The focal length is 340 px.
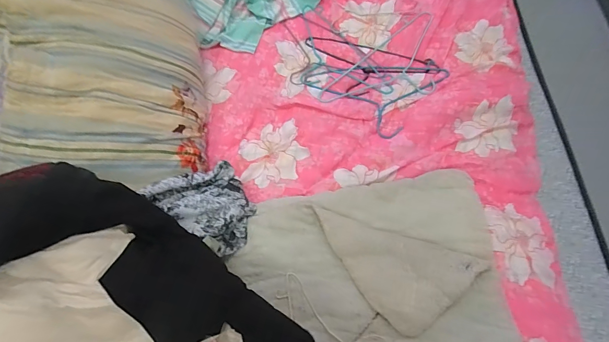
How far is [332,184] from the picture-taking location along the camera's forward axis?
87.5 centimetres

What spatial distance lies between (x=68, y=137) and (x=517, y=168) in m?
1.051

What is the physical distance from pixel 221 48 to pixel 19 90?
1.759ft

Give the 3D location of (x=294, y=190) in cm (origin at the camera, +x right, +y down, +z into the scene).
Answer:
(-2.7, 5.1, 87.8)

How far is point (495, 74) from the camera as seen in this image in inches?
38.58

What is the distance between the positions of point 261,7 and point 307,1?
152 millimetres

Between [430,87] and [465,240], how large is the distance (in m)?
0.440

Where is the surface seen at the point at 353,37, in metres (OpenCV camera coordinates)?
(0.151, -0.413, 1.044)

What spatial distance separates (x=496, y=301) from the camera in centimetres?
74.2

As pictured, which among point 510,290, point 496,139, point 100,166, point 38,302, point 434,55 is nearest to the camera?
point 38,302

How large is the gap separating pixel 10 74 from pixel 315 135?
2.190ft

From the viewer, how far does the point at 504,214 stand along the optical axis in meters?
0.860

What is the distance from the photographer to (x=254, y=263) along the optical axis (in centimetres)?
80.2

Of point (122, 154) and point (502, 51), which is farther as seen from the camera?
point (502, 51)

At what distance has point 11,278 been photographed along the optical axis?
1.741 ft

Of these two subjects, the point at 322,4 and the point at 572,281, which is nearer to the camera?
the point at 572,281

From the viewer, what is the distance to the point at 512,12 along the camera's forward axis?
1.104 m

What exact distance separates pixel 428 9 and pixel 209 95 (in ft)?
2.413

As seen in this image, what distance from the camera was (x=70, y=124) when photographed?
2.277 feet

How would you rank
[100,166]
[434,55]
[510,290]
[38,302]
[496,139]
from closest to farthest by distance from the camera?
[38,302] → [100,166] → [510,290] → [496,139] → [434,55]

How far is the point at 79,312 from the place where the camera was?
54.8 centimetres

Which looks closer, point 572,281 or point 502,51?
point 572,281

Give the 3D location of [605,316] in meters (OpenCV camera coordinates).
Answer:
(0.737, 0.358, 0.827)
